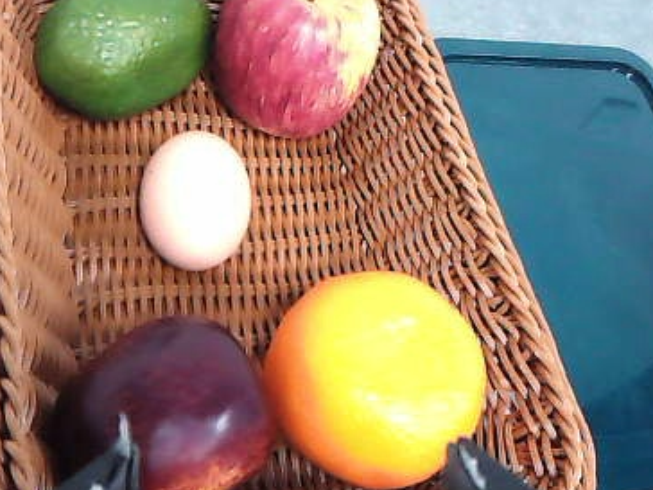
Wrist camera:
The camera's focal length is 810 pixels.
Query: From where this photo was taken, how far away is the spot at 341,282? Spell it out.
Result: Twenty-nine centimetres
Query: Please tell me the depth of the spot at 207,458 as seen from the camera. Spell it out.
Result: Twenty-four centimetres
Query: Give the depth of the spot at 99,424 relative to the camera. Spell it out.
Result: Twenty-four centimetres
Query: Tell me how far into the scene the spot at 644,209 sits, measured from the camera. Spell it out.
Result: Forty-five centimetres
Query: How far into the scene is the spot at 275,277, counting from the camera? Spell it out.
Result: Thirty-five centimetres
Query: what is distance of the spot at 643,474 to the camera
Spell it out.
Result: Thirty-six centimetres
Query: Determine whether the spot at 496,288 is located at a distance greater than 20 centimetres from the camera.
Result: Yes
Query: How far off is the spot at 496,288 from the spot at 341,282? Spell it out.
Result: Seven centimetres
